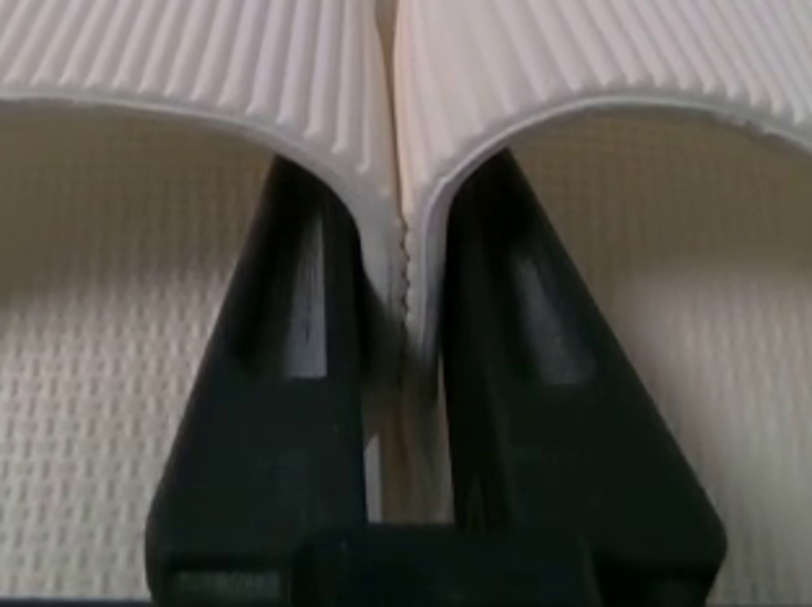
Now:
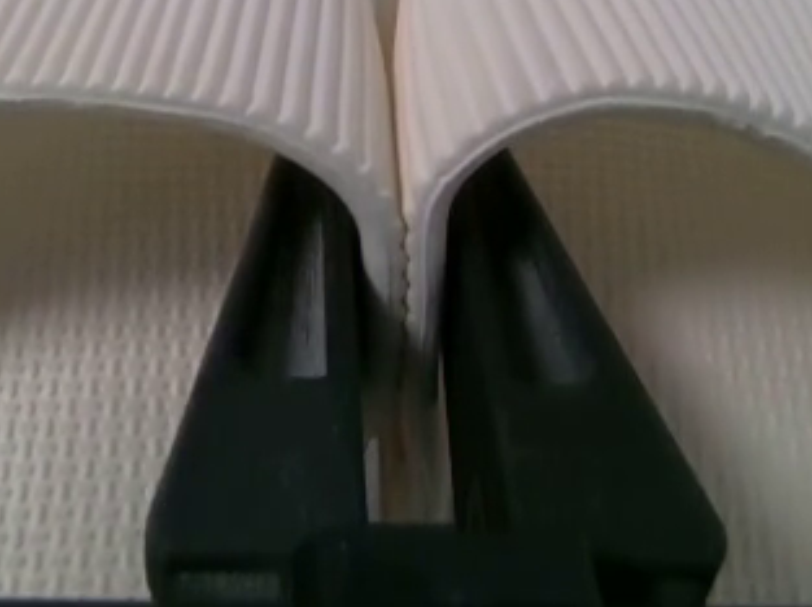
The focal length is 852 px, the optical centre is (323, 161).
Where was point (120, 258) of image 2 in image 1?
moved
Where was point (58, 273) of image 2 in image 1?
moved
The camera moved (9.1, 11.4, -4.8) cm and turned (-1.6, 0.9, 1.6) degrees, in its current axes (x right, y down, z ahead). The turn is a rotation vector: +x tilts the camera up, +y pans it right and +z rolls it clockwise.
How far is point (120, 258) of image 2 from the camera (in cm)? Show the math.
Same point in image 1: it moved, so can't triangulate
Depth: about 13.5 cm
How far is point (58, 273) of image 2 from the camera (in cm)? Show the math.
Same point in image 1: it moved, so can't triangulate
Depth: about 13.3 cm
